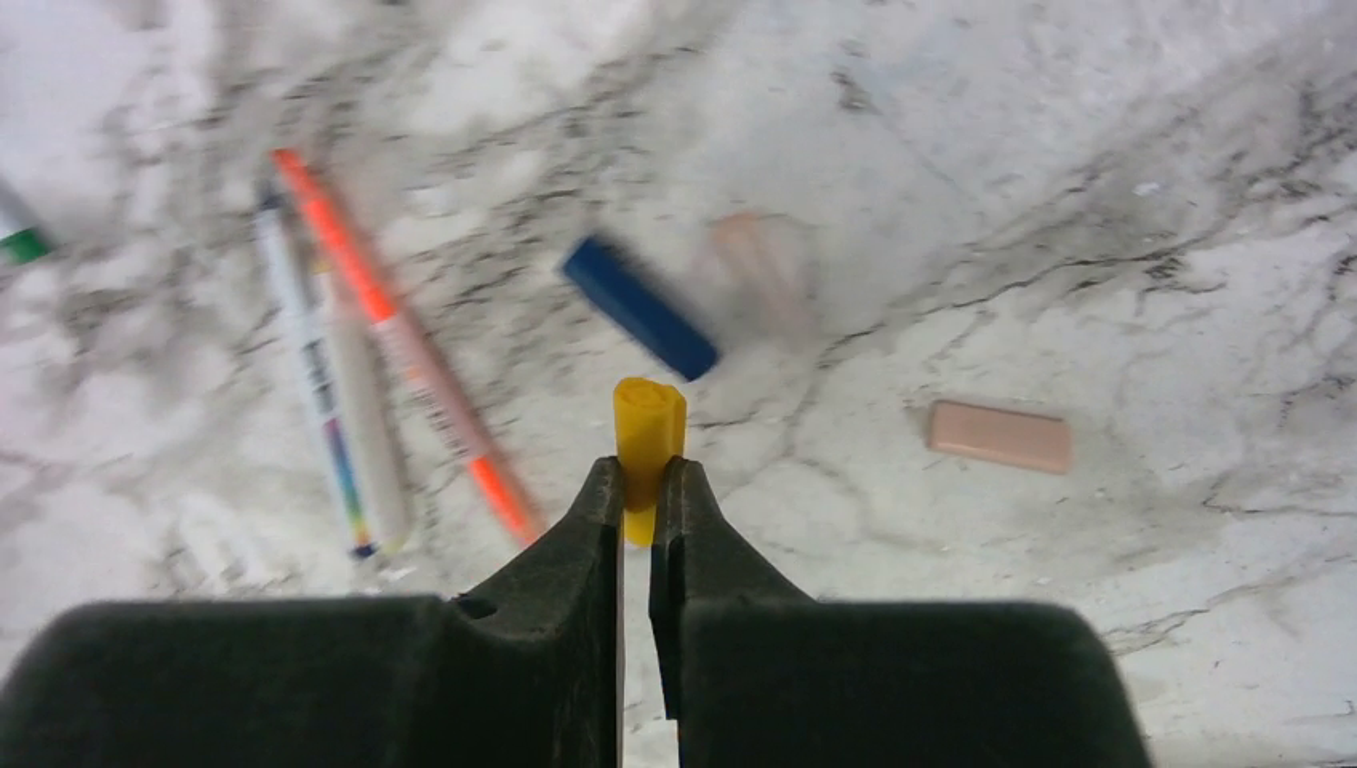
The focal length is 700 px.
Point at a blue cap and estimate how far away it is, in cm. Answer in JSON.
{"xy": [596, 271], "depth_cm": 15.7}
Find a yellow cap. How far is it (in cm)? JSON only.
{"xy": [647, 404], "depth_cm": 13.1}
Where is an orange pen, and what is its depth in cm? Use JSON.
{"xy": [440, 396], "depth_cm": 19.4}
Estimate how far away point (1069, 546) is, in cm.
18.3
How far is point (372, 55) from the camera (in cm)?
14.8
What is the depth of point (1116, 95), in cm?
12.2
